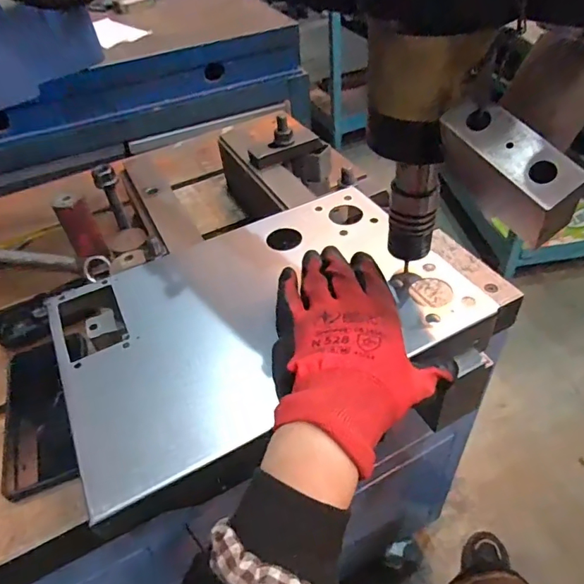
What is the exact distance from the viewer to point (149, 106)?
1.188 meters

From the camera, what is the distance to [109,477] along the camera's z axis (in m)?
0.279

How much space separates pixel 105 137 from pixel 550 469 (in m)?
1.420

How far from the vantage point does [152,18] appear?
52.18 inches

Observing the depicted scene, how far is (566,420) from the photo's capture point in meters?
1.213

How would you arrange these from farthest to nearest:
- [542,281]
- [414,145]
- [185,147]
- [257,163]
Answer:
[542,281] > [185,147] > [257,163] > [414,145]

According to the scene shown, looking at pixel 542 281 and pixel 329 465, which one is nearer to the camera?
pixel 329 465

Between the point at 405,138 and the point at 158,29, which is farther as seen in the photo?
the point at 158,29

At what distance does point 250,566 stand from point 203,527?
12.31 inches

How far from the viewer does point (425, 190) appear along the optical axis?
319 mm

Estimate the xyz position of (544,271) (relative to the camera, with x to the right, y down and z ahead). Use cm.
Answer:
(81.3, -6.7, 149.8)

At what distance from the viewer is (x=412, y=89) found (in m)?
0.248

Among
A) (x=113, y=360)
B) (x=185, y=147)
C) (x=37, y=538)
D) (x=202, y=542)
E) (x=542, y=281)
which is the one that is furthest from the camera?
(x=542, y=281)

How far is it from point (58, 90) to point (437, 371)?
45.02 inches

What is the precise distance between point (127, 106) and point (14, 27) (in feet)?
1.968

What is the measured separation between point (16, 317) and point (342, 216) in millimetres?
389

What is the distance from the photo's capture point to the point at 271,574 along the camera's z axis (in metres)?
0.214

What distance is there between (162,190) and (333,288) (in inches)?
13.73

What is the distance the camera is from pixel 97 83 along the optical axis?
1.124m

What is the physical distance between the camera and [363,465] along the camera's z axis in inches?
9.52

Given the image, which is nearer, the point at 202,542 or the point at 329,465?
the point at 329,465

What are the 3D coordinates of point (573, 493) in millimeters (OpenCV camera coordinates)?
(706, 506, 1168)

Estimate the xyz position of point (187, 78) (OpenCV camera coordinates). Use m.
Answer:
(-0.265, -0.542, 1.182)
